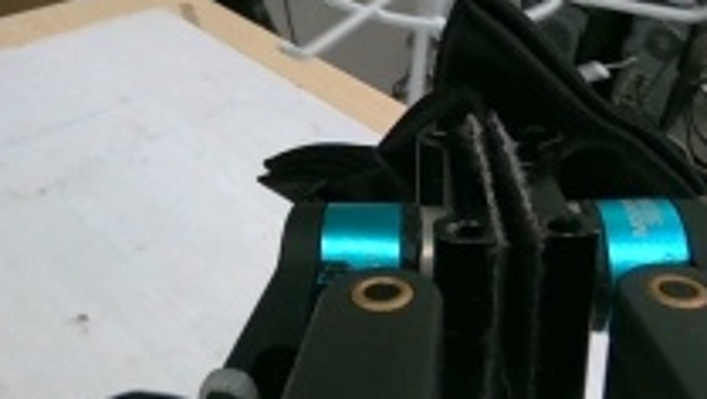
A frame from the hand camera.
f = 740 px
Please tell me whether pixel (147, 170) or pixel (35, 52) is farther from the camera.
Pixel (35, 52)
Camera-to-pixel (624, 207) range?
8.9 cm
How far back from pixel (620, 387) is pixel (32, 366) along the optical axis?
29.5 cm
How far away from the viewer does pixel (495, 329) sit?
8.6 cm
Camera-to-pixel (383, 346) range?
6.5 cm
